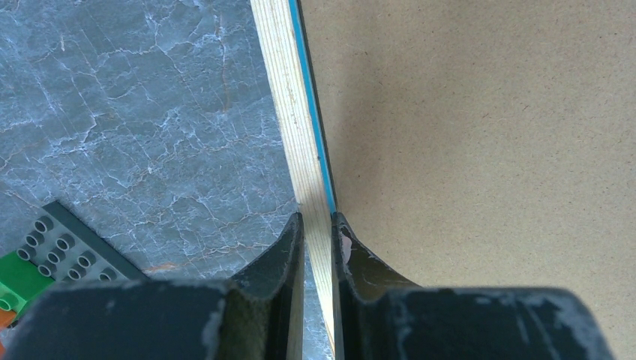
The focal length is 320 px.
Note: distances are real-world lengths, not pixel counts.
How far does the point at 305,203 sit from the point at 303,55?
2.67 inches

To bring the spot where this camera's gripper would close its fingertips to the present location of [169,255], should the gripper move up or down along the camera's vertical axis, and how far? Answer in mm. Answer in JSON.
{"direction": "down", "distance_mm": 27}

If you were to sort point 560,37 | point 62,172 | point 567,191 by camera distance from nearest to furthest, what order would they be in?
1. point 560,37
2. point 567,191
3. point 62,172

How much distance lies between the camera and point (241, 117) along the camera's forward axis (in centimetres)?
15.6

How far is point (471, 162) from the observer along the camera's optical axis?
0.462 feet

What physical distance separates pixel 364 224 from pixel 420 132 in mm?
53

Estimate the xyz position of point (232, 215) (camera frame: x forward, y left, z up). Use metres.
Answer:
(0.179, 0.050, -0.019)

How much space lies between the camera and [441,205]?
151mm

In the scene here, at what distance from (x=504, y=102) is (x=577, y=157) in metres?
0.039

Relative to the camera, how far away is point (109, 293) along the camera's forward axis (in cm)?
3.3

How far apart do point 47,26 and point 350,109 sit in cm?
15.3

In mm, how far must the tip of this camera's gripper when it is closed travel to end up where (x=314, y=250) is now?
50

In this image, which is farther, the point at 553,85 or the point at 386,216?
the point at 386,216

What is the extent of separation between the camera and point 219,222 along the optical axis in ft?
0.598

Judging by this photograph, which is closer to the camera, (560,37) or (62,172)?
(560,37)

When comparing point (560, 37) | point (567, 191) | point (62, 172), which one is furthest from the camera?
point (62, 172)

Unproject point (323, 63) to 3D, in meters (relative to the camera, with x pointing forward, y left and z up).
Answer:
(0.137, 0.000, 0.050)

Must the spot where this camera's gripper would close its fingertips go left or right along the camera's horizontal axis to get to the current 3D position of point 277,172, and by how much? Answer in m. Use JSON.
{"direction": "left", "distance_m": 0.021}

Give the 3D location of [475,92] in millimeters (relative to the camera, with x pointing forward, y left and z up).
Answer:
(130, -61, 36)

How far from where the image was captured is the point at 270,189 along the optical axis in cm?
16.8

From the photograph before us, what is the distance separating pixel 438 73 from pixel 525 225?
81 millimetres

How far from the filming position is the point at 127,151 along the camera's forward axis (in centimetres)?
17.5

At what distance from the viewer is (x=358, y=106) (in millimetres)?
141

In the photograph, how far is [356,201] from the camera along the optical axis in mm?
159

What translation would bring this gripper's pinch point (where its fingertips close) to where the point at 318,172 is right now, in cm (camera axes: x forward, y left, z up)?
(0.1, 0.0, 2.2)

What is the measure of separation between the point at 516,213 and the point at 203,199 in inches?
6.18

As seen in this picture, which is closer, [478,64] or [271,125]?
[478,64]
